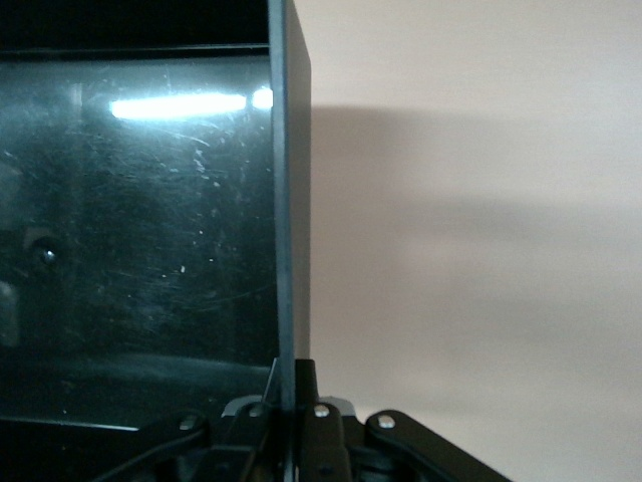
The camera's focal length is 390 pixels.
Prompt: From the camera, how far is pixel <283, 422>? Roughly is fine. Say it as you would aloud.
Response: Twelve centimetres

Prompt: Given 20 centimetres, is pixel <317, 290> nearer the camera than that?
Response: No

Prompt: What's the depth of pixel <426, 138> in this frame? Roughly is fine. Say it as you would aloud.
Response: Thirty centimetres

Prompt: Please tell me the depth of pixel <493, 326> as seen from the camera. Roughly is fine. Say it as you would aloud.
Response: Thirty-three centimetres

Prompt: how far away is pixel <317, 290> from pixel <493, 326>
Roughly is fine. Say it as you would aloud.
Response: Fifteen centimetres

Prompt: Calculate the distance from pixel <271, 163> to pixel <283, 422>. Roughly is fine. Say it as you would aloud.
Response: Thirteen centimetres

